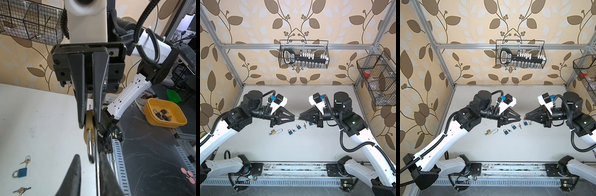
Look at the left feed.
end effector to the brass padlock @ <89, 134> axial - 14 mm.
tool-frame move to the shackle @ <91, 151> - Right by 1 mm, up by 9 mm, forward by 2 mm.
Image up/down needed from the tool axis for the brass padlock @ <89, 134> - Up.
